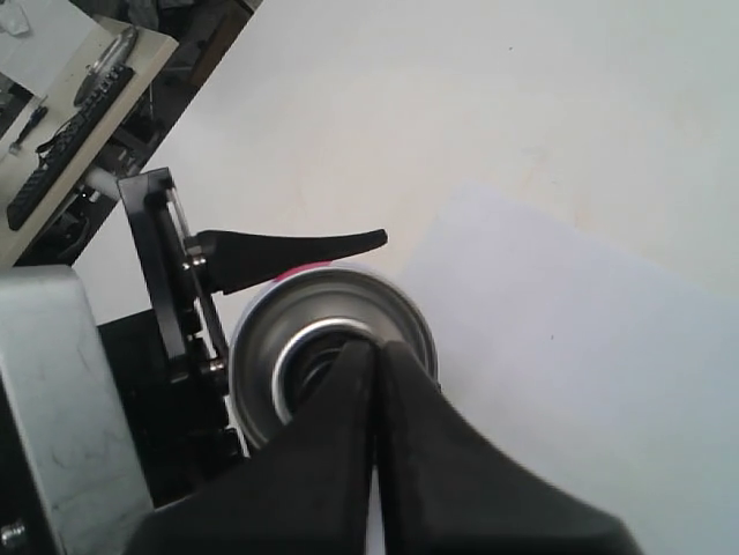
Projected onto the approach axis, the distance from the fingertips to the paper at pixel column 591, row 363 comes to 4.8 in.
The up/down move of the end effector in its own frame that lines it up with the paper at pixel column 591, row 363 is 2.4 in down.
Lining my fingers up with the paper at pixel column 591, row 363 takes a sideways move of 3.9 in right.
